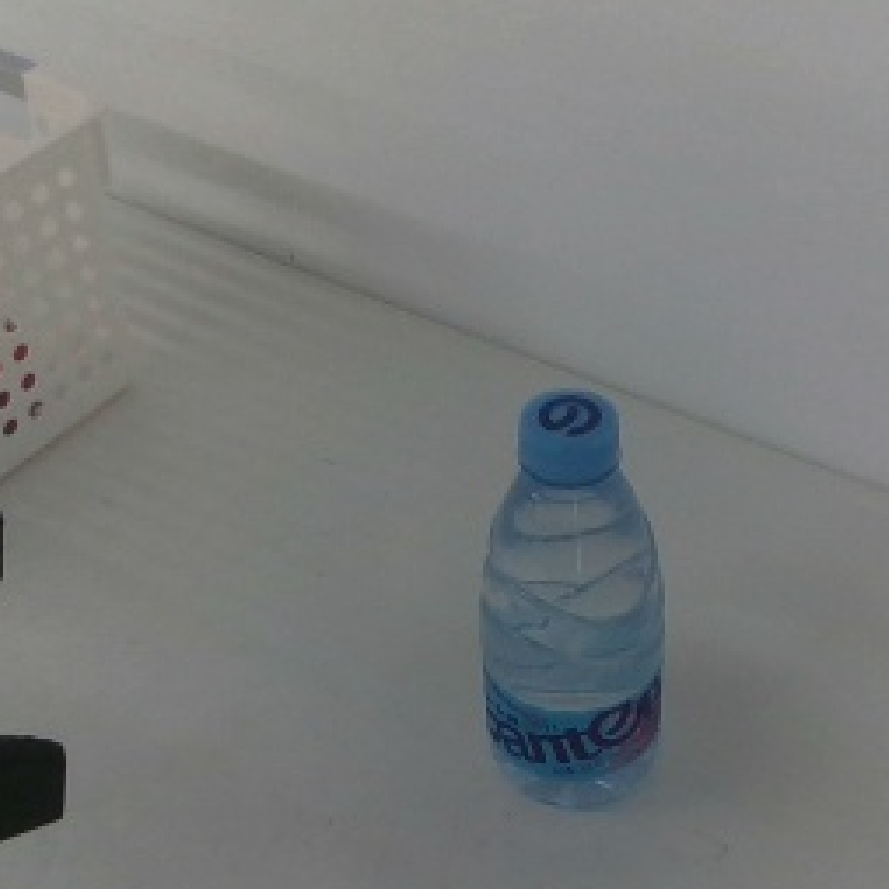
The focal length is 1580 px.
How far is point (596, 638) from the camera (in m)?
0.521
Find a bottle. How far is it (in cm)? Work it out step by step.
Location: (575, 582)
Edges: (484, 598), (663, 598)
Apparent size = 663 - 484 = 179 px
Physical size ~ 6.0 cm
Distance from the camera = focal length * physical size / apparent size = 1580 * 6.0 / 179 = 53.0 cm
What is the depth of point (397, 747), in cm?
61.7
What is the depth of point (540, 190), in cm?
72.8
